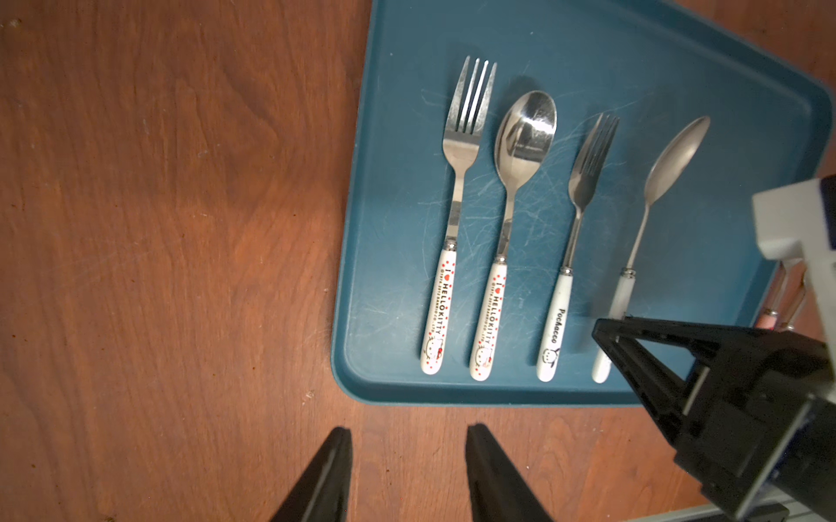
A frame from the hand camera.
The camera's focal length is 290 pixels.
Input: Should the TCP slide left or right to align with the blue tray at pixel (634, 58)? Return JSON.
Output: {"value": "right"}
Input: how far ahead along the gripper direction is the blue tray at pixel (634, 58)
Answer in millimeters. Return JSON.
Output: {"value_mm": 166}
